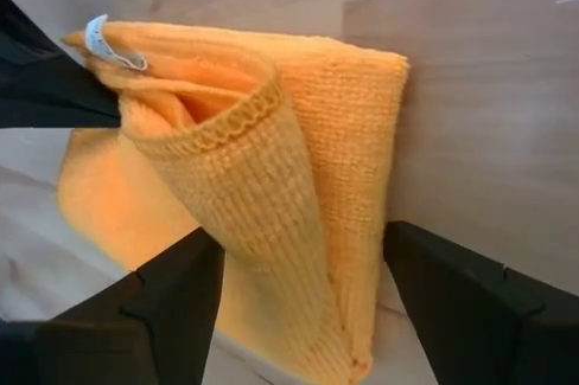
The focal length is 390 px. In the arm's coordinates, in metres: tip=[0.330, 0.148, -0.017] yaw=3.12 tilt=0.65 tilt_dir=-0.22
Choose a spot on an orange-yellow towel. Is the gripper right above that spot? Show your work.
Orange-yellow towel: pixel (248, 153)
Spot straight below the gripper: (319, 237)
Error right in the picture ≈ -0.005 m
Error up in the picture ≈ 0.027 m
Picture right, in the arm's axes = (cos(yaw), sin(yaw)) = (cos(3.12), sin(3.12)) = (-1.000, 0.022)
Picture up, in the arm's axes = (-sin(yaw), cos(yaw)) = (-0.022, -1.000)
Move = error right × picture right + error up × picture up = -0.005 × (-1.000, 0.022) + 0.027 × (-0.022, -1.000) = (0.004, -0.027) m
New position = tip + move = (0.330, 0.148) + (0.004, -0.027) = (0.334, 0.121) m
Distance to move = √(0.004² + (-0.027)²) = 0.027 m
Lined up (within 0.02 m)? 0.027 ≥ 0.02, so no
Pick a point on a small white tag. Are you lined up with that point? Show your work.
Small white tag: pixel (132, 59)
Spot straight below the gripper: (319, 237)
Error right in the picture ≈ -0.059 m
Error up in the picture ≈ 0.049 m
Picture right, in the arm's axes = (cos(yaw), sin(yaw)) = (cos(3.12), sin(3.12)) = (-1.000, 0.022)
Picture up, in the arm's axes = (-sin(yaw), cos(yaw)) = (-0.022, -1.000)
Move = error right × picture right + error up × picture up = -0.059 × (-1.000, 0.022) + 0.049 × (-0.022, -1.000) = (0.058, -0.050) m
New position = tip + move = (0.330, 0.148) + (0.058, -0.050) = (0.388, 0.098) m
Distance to move = √(0.058² + (-0.050)²) = 0.077 m
Lined up (within 0.02 m)? 0.077 ≥ 0.02, so no
